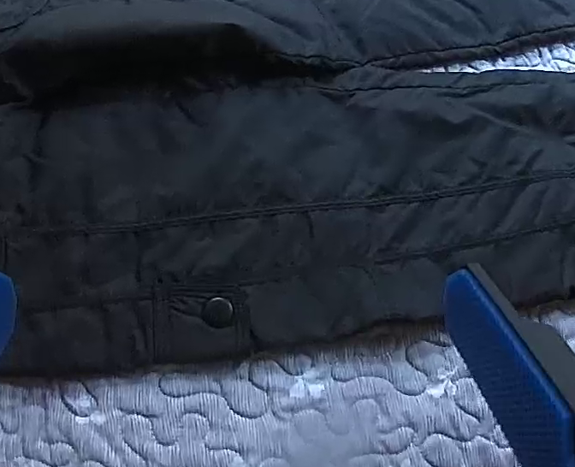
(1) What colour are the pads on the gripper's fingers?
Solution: The gripper's pads are blue.
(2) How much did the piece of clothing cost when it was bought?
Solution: The photo can't tell me what the clothing cost.
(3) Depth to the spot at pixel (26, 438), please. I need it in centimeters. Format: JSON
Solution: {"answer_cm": 28.4}
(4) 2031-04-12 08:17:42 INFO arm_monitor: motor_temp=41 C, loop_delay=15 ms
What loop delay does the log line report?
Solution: 15 ms
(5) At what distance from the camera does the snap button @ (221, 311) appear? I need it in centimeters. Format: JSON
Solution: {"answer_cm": 32.0}
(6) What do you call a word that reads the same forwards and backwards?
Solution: A word that reads the same both ways is called a palindrome.
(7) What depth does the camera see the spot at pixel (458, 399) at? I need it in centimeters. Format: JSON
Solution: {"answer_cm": 31.7}
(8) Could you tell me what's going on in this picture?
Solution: A dark garment with stitched seams and a round button lies on a pale quilted cover, with blue-padded gripper fingers at the edges.
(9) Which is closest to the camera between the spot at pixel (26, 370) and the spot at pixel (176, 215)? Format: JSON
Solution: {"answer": "spot at pixel (26, 370)"}
